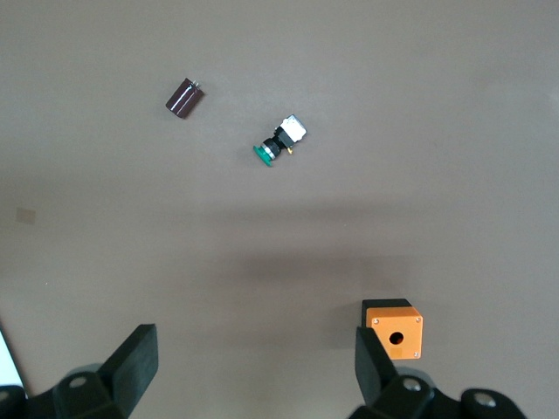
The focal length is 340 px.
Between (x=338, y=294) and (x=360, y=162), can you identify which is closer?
(x=360, y=162)

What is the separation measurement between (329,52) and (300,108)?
3.53 inches

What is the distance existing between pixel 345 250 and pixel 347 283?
57mm

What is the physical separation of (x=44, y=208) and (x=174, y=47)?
0.32 meters

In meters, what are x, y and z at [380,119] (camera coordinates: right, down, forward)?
(0.149, -0.139, 0.509)

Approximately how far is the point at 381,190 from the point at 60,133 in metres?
0.50

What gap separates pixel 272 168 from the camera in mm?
522

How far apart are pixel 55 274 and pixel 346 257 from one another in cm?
48.0

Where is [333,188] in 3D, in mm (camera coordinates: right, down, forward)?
(80, -34, 529)

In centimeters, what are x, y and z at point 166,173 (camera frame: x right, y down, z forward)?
(-17.9, -5.8, 52.3)

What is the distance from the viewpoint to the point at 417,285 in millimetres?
559

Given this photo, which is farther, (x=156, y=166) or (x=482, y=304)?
(x=482, y=304)

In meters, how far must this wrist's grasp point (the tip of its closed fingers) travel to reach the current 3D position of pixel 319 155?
0.39

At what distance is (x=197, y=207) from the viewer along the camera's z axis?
0.53 m

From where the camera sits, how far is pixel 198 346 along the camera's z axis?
57.8cm

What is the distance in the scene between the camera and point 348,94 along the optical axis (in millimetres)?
503

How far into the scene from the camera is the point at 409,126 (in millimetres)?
512

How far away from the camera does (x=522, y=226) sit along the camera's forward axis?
0.54 metres

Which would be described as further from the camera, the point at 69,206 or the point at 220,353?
the point at 220,353

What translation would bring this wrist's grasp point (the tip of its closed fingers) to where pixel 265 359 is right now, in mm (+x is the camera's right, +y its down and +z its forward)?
(-18, 197, 419)

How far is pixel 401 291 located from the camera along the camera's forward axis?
0.56 metres

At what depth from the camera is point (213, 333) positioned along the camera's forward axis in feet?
1.88

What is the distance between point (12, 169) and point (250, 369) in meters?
0.50

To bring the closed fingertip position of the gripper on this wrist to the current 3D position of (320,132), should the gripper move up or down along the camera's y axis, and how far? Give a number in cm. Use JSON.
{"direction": "up", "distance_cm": 17.9}

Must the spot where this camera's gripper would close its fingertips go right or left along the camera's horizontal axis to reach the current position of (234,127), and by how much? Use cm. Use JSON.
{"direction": "left", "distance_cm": 6.1}
